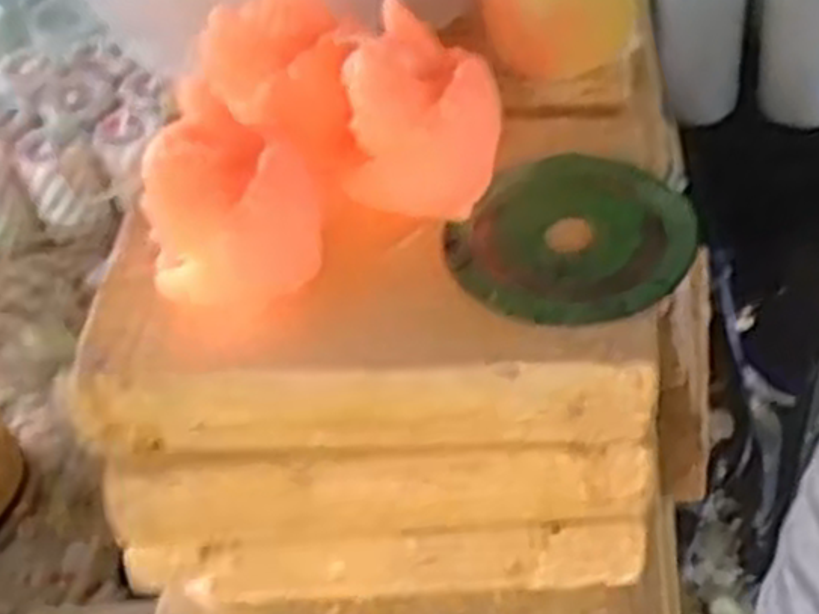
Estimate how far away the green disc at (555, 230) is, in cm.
45.6
